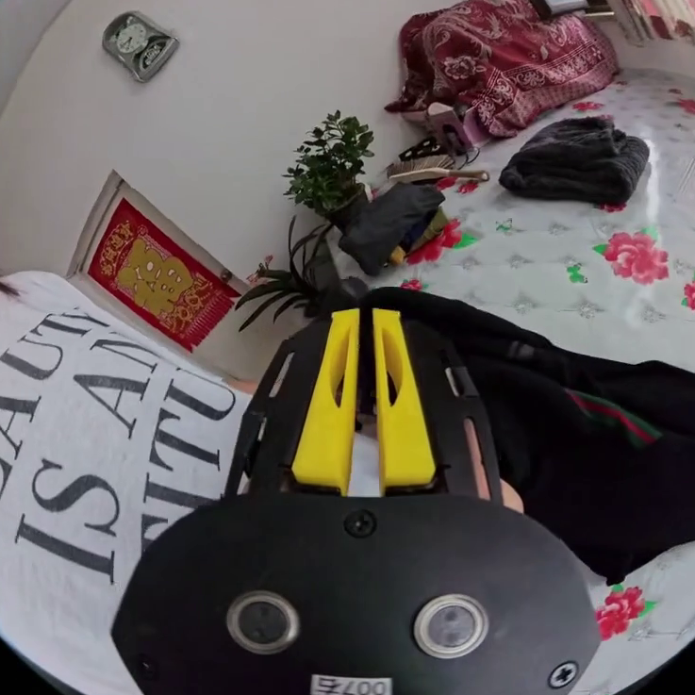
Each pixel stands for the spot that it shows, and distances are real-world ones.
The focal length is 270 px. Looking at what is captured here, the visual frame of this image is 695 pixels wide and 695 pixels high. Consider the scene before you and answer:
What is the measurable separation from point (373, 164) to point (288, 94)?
684mm

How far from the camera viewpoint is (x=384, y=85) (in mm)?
1103

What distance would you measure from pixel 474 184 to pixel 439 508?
1.177 m

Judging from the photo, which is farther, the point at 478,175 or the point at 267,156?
the point at 267,156

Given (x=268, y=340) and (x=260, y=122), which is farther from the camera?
(x=268, y=340)

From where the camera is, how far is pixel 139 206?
1.229m

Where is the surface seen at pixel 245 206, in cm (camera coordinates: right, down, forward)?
(-61.5, -83.8, 137.8)

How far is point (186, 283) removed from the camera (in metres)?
1.652

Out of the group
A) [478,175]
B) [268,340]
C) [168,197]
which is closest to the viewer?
[478,175]

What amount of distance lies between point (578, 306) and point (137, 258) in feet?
7.392

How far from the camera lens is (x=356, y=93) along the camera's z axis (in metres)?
1.122

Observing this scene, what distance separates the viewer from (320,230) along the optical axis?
1.545 metres

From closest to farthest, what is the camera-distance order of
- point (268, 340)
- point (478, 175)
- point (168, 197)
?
point (478, 175) → point (168, 197) → point (268, 340)

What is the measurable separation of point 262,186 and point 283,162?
18.7 centimetres

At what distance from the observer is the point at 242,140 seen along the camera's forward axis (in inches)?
45.26

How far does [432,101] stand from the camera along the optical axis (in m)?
1.020

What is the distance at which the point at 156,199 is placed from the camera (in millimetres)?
1196

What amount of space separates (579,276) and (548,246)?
13.6cm

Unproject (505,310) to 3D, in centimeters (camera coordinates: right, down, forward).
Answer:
(36.6, -7.8, 54.6)

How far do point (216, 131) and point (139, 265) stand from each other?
1.050 metres

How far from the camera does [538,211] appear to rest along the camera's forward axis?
1.983 ft

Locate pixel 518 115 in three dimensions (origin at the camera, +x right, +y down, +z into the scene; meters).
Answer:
(0.838, -1.085, 0.803)
